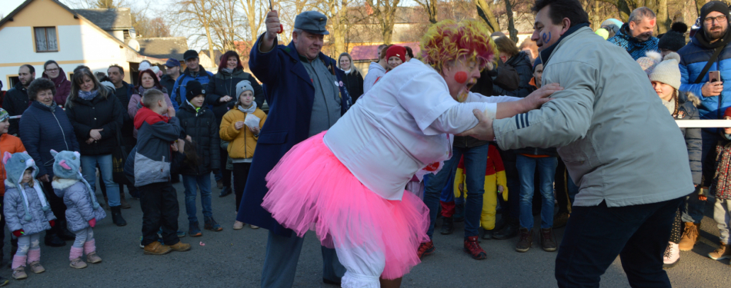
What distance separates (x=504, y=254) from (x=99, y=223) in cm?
507

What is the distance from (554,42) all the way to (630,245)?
3.87 feet

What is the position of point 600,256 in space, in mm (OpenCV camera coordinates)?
(1158, 553, 2283)

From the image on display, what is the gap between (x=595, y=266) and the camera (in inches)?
90.7

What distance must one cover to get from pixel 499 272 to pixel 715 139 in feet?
8.22

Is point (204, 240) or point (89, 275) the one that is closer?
point (89, 275)

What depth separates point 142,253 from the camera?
4.88 meters

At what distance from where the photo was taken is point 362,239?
2305 millimetres

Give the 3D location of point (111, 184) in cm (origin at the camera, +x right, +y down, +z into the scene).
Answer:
(-328, 53, 599)

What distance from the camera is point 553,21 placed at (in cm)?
238

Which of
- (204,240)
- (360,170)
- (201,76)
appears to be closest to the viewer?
(360,170)

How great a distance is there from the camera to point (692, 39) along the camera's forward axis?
4859 millimetres

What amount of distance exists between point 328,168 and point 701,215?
4.04 meters

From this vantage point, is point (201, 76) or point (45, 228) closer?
point (45, 228)

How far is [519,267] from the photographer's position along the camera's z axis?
416 cm

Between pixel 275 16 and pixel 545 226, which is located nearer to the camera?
pixel 275 16

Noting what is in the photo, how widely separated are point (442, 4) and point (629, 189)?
2305 centimetres

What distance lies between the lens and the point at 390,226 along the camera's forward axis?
2412 mm

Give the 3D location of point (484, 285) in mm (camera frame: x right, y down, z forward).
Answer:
(977, 1163, 3809)

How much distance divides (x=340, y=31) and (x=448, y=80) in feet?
72.8

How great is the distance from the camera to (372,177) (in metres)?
2.35

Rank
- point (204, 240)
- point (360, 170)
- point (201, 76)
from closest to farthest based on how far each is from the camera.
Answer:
point (360, 170) → point (204, 240) → point (201, 76)

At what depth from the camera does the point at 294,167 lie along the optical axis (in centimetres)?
249
